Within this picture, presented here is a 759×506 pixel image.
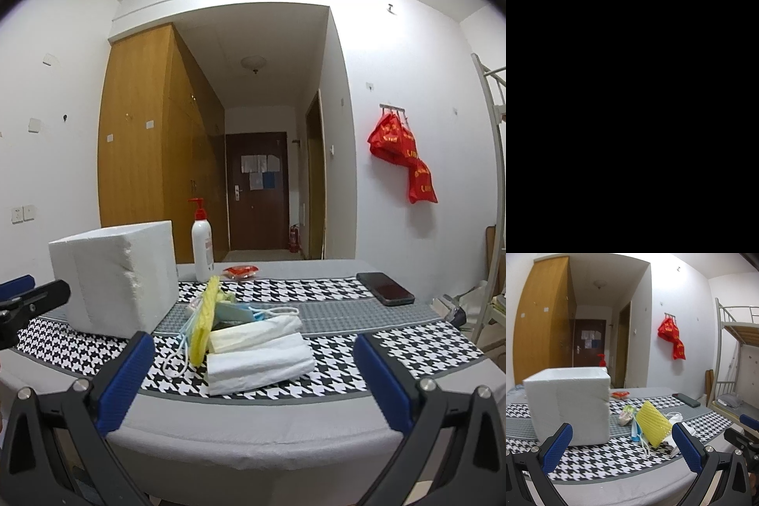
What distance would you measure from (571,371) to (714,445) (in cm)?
47.5

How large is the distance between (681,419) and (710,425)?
0.510ft

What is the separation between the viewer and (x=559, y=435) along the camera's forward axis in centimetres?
7.3

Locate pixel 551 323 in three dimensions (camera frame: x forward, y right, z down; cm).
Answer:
(109.2, -95.2, -71.3)

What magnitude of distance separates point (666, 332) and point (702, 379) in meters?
1.253

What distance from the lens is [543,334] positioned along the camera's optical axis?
106.4 centimetres

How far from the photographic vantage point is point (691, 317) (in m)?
1.662

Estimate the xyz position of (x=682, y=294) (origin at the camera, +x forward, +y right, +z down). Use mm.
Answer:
(1512, 876, -1427)

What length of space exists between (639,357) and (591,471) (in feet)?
5.664

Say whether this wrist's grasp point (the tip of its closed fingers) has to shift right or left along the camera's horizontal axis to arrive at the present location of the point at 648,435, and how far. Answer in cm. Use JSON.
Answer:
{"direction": "right", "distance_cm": 5.2}

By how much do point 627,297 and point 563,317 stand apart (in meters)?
1.431

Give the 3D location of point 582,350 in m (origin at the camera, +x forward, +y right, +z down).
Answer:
(3.539, -1.593, -0.947)

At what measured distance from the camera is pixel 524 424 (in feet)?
0.780

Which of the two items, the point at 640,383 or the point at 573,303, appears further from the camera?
the point at 573,303

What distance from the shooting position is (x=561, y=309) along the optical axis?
1408mm

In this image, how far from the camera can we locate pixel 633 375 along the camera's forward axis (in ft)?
6.684

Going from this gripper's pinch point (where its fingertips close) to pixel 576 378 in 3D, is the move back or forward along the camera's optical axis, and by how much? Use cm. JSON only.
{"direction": "forward", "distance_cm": 7.0}

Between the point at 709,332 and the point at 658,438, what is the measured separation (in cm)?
250.3

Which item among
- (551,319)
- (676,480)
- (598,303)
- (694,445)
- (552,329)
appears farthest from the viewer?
(598,303)

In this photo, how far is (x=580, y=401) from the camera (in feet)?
0.677

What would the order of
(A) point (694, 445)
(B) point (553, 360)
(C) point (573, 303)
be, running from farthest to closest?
(C) point (573, 303), (B) point (553, 360), (A) point (694, 445)

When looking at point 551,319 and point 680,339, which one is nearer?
point 551,319

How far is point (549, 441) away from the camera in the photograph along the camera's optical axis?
63 millimetres

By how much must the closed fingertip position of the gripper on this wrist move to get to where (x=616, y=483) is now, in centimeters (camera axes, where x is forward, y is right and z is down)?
(2.1, -1.2, 13.5)

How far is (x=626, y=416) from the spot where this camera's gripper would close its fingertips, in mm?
222

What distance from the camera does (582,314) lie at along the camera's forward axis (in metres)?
3.257
